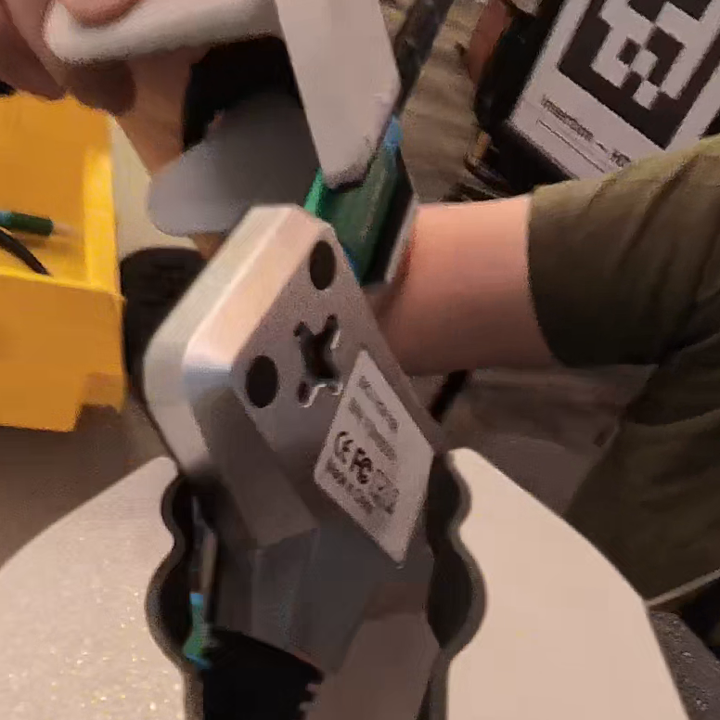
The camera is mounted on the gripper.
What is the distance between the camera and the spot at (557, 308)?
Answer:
Approx. 44.4cm.
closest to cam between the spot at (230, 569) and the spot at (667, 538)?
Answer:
The spot at (230, 569).
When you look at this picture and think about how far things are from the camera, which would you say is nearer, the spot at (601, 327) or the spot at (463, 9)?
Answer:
The spot at (601, 327).
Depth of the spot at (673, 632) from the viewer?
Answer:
Approx. 8.6cm.
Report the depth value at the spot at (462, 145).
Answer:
Approx. 289.5cm.
